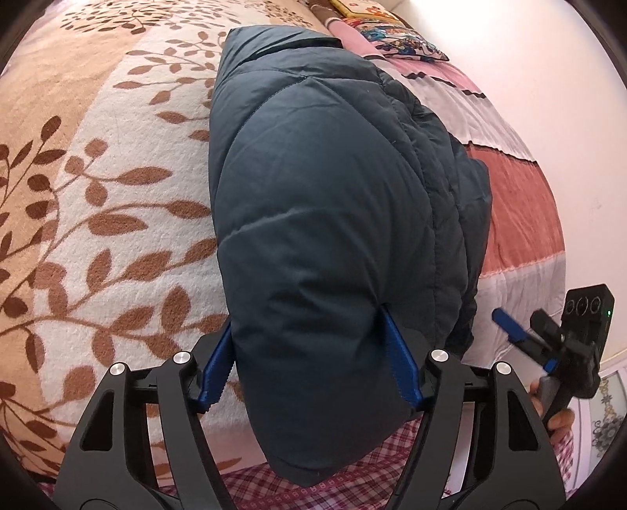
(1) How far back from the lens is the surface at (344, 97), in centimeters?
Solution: Close to 11.4 centimeters.
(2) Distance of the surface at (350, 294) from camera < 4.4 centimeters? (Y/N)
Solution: N
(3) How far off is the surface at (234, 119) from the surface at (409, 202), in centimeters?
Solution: roughly 10.7 centimeters
